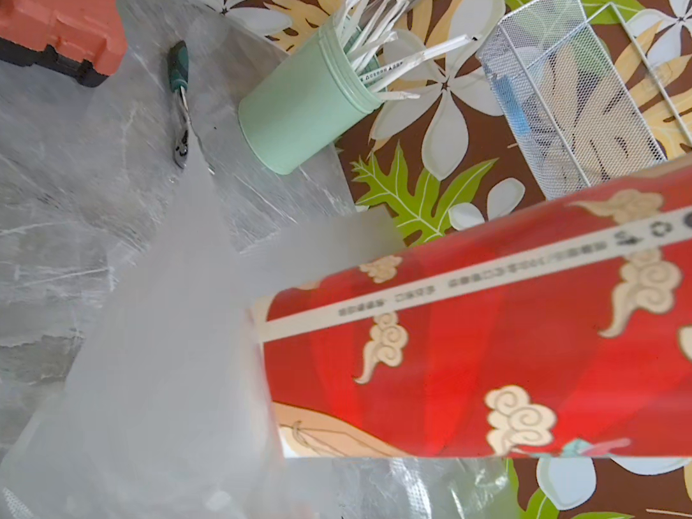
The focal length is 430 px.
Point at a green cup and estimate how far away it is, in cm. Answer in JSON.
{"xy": [313, 99], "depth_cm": 48.4}
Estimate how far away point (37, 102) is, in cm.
33.8
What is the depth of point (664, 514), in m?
0.57
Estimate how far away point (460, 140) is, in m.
0.68
